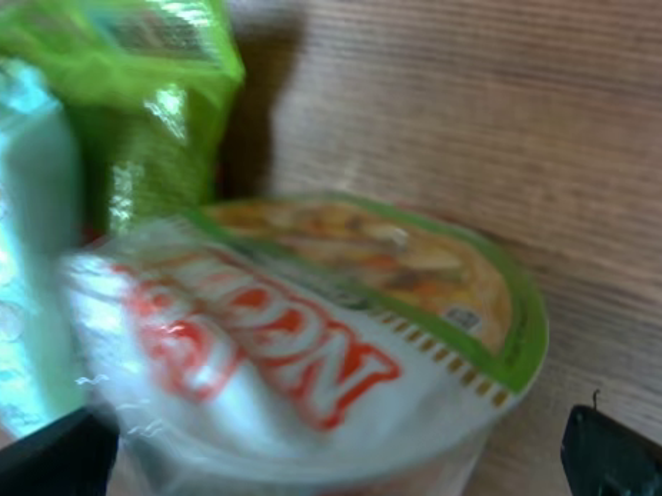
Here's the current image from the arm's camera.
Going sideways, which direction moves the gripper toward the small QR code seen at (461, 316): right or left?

right

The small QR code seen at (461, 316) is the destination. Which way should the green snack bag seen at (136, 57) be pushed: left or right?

right

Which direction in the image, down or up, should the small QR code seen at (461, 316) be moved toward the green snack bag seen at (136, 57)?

up

